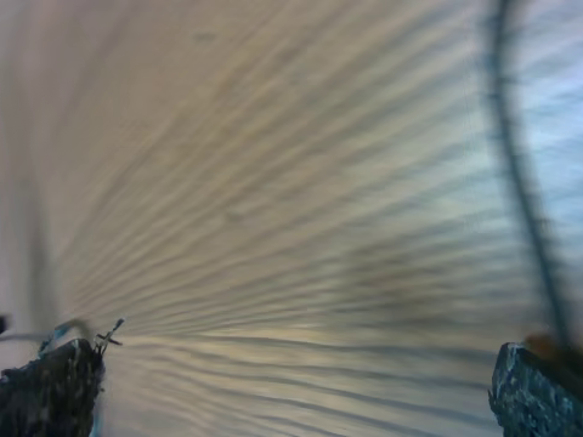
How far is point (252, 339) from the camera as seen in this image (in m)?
0.19

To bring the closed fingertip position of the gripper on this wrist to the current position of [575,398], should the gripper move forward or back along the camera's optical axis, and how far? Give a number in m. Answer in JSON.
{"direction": "back", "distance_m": 0.028}

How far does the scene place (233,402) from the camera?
20.2 centimetres

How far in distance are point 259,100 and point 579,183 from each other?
121 millimetres

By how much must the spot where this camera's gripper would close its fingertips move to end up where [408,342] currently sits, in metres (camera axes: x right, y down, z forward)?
(0.035, 0.006, 0.031)

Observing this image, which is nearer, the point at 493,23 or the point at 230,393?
the point at 493,23

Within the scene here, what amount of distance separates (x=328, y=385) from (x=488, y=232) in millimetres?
87

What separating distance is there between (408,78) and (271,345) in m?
0.12

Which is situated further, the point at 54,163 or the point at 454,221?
the point at 54,163

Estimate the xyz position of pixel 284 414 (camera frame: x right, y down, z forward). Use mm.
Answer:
(-3, 87, 174)

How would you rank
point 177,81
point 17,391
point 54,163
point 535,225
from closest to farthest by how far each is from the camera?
point 17,391 → point 535,225 → point 177,81 → point 54,163

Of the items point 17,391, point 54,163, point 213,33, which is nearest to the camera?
point 17,391

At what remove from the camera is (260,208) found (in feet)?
0.57

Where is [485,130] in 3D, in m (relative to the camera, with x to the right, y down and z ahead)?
(0.052, -0.024, 0.103)

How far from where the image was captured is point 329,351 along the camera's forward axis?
0.15 meters

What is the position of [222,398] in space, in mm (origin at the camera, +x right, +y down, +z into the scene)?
(-36, 96, 210)

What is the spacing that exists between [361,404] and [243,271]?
78mm

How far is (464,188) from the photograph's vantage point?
0.11 m

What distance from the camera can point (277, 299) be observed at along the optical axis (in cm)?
17.1

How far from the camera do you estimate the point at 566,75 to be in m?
0.09

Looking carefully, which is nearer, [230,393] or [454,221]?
[454,221]

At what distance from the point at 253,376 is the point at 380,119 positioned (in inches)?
5.24

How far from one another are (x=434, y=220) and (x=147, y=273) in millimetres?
206

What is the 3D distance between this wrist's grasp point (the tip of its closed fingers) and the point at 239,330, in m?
0.10

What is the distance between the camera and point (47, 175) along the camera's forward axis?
1.395 ft

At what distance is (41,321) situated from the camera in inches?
19.87

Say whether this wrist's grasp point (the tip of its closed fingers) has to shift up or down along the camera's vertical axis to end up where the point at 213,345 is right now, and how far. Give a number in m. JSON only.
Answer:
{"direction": "down", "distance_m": 0.034}
